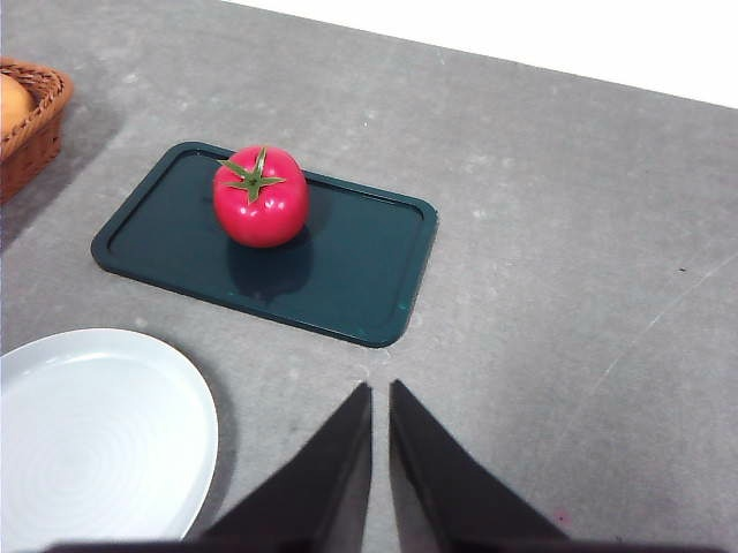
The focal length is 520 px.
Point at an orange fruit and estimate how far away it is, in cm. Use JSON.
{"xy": [16, 100], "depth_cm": 45.9}
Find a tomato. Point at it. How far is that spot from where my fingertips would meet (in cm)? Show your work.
Where the fingertips would meet: at (382, 399), depth ≈ 12.3 cm
Tomato: at (260, 187), depth ≈ 40.4 cm
Ahead = object depth − fingertip depth = 40.4 − 12.3 = 28.1 cm
Right of the fingertips ≈ -9.3 cm
Down from the fingertips ≈ -9.8 cm
Straight-line distance = √(ahead² + right² + down²) = √(28.1² + (-9.3)² + (-9.8)²) = 31.2 cm
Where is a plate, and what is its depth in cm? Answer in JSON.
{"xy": [111, 421], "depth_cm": 35.0}
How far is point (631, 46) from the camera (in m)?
0.623
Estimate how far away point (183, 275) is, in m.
0.426
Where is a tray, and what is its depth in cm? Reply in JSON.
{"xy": [344, 281], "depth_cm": 43.3}
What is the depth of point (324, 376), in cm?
38.5
